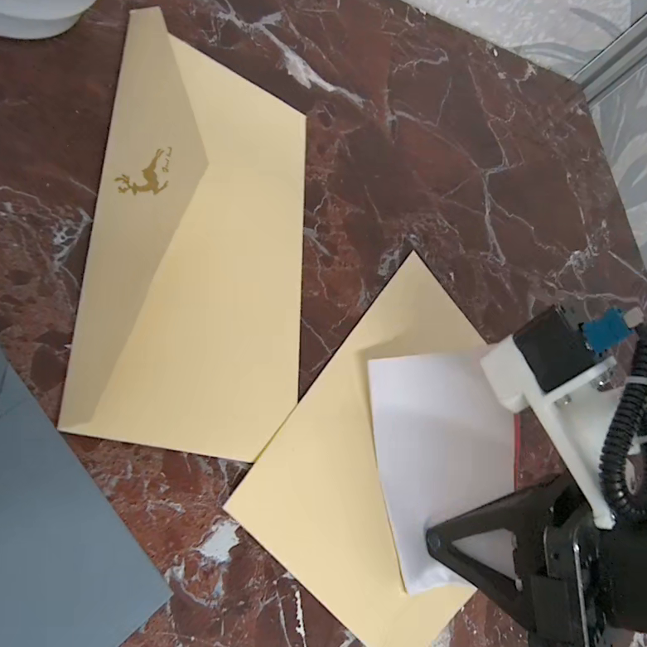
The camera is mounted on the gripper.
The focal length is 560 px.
Teleop here, how wide is the cream envelope seen at (x=185, y=337) so I can set the jaws? Roughly is fine. -> 11 cm
Report the depth value at the paper seen at (x=307, y=503). Roughly is fine. -> 29 cm
Could you estimate how far the cream envelope seen at (x=185, y=337) is from the camera? Roughly is fine. -> 27 cm
